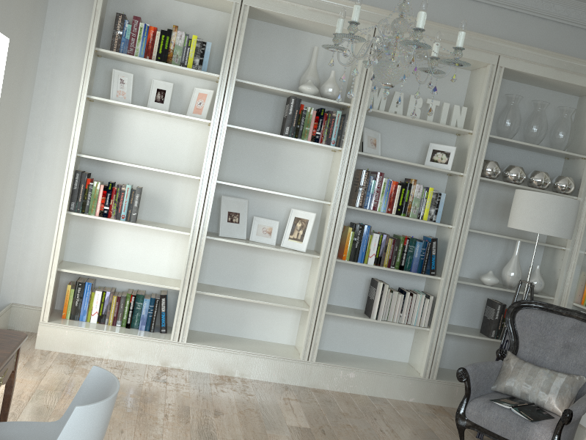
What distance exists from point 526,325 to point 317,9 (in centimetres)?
259

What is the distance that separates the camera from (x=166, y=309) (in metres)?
4.80

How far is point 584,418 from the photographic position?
459cm

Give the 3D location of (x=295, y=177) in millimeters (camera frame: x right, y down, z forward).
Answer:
(17, -330, 5091)

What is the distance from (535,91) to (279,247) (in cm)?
248

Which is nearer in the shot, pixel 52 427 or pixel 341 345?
pixel 52 427

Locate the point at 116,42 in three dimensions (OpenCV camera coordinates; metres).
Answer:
(-1.24, -1.25, 4.57)

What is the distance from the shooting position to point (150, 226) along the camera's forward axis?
461cm

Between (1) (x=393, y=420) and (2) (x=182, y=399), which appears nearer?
(2) (x=182, y=399)

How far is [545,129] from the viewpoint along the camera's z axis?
5162 millimetres

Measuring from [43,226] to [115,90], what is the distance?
1.15m

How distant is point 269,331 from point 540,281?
2.18 meters

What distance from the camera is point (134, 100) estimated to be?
483 centimetres

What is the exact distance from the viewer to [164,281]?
15.8 feet

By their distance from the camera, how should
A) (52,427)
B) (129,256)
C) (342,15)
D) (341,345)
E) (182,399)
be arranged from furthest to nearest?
(341,345), (129,256), (182,399), (342,15), (52,427)

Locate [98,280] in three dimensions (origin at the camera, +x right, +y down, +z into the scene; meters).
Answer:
(-1.47, 0.46, 4.91)

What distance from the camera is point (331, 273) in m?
4.82

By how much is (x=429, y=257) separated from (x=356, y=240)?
1.99 ft

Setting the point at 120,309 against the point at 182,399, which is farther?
the point at 120,309

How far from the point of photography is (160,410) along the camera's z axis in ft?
12.7

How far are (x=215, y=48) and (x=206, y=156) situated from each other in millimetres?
896

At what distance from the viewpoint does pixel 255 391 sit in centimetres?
453

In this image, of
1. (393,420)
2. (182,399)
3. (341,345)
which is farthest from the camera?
(341,345)
